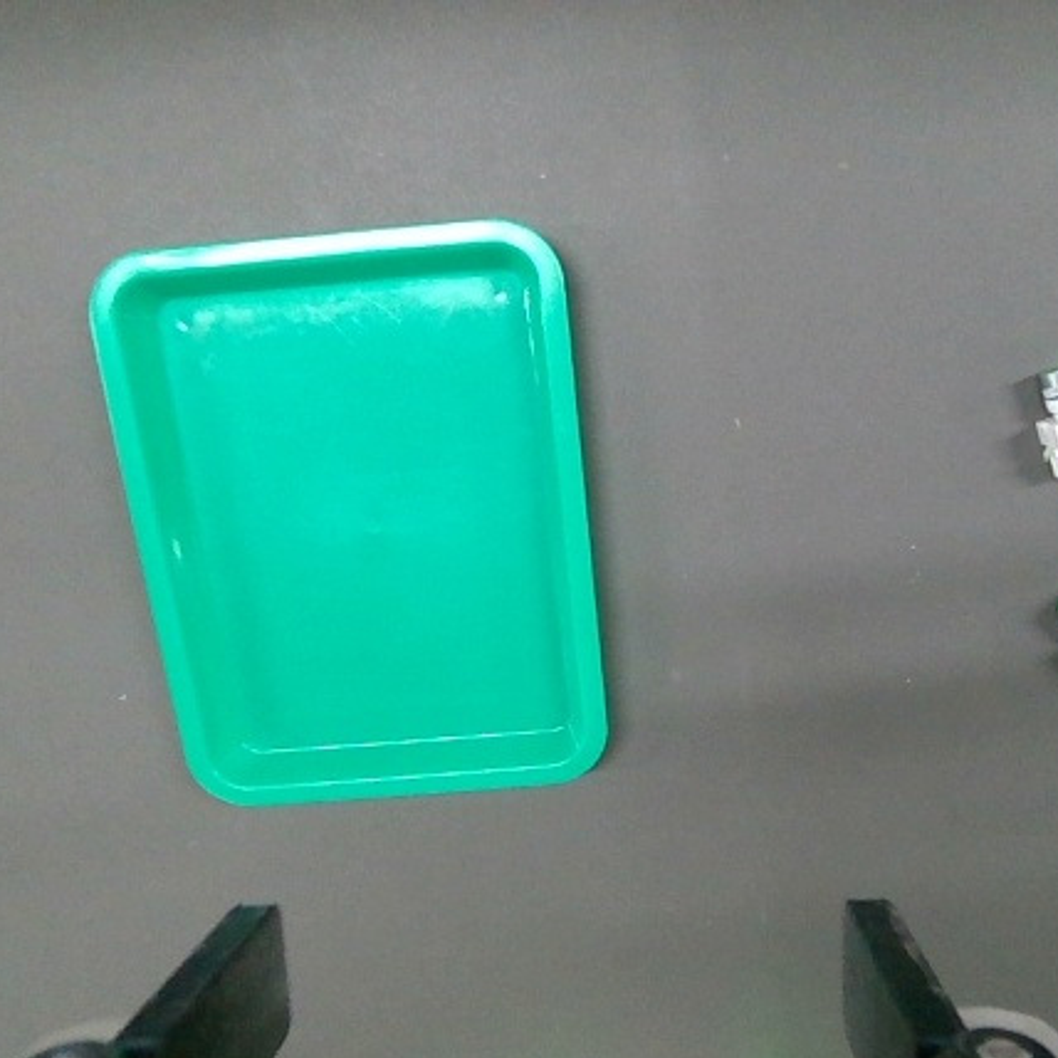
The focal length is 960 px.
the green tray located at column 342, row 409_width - 26.2 cm.
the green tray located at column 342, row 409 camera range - 56.6 cm.
